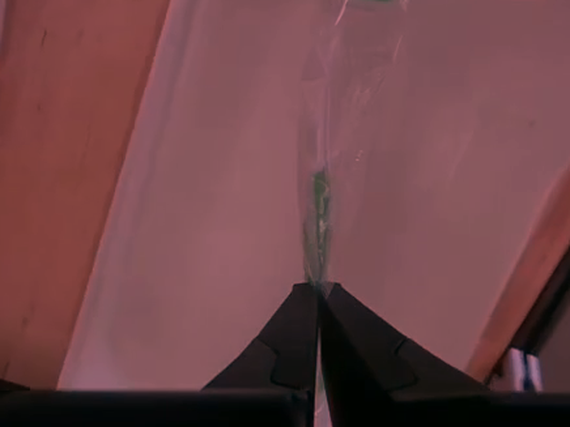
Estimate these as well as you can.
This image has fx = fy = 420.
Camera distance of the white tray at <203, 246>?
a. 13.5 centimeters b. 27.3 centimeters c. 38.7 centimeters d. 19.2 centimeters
d. 19.2 centimeters
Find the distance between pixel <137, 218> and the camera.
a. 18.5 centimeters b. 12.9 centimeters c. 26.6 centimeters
a. 18.5 centimeters
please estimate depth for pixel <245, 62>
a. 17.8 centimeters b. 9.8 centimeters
a. 17.8 centimeters
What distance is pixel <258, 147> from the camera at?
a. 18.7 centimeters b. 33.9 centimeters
a. 18.7 centimeters
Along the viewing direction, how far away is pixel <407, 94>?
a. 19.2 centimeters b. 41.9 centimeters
a. 19.2 centimeters
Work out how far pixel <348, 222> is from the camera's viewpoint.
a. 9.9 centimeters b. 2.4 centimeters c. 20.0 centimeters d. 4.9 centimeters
c. 20.0 centimeters
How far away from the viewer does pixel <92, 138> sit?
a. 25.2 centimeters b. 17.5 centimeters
b. 17.5 centimeters
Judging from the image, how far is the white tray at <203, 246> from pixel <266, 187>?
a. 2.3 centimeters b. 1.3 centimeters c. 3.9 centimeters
c. 3.9 centimeters
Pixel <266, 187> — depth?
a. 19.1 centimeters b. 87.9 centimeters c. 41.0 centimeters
a. 19.1 centimeters
